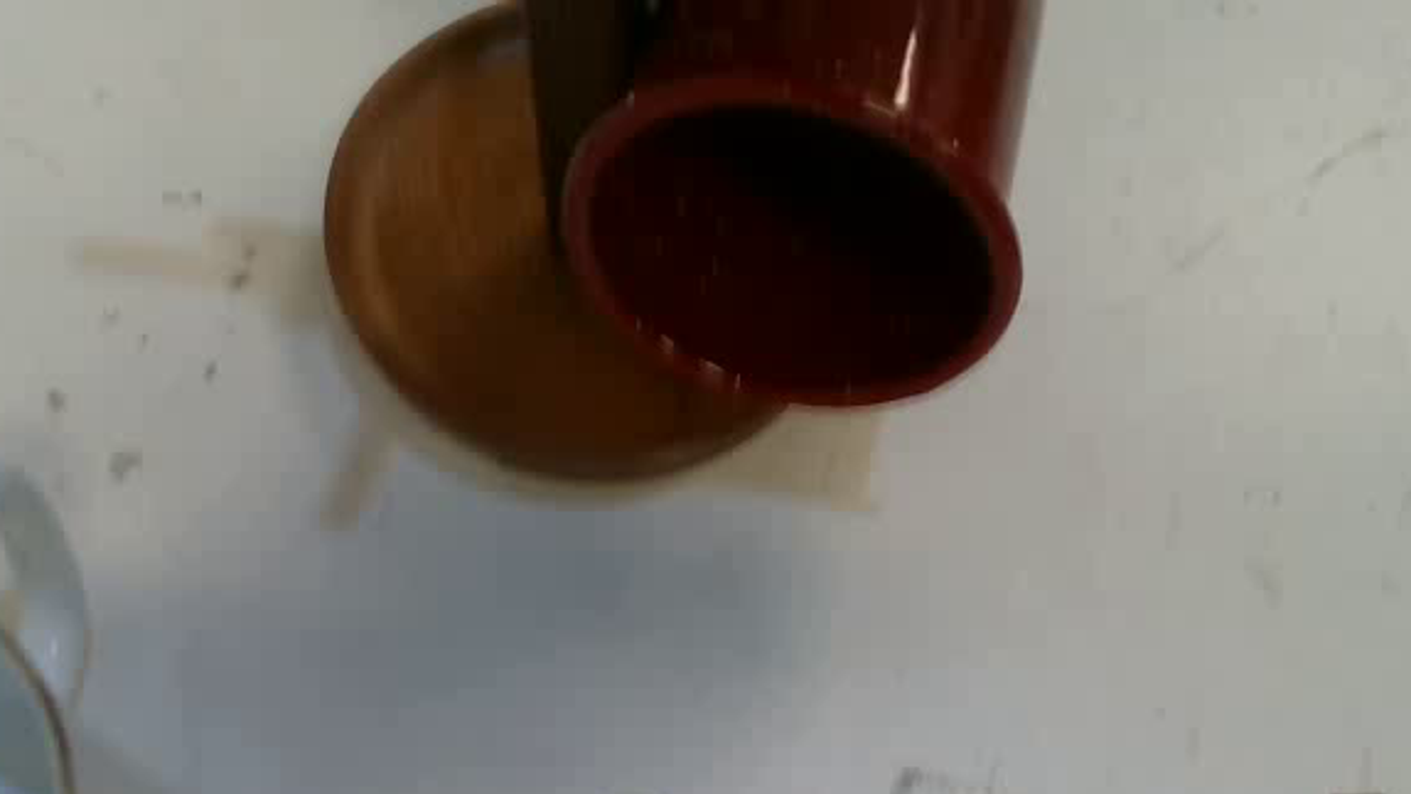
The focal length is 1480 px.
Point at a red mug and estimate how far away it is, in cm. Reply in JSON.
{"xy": [780, 173], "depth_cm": 37.6}
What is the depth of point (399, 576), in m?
0.382
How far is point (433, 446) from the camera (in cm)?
39.6
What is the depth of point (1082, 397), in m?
0.404
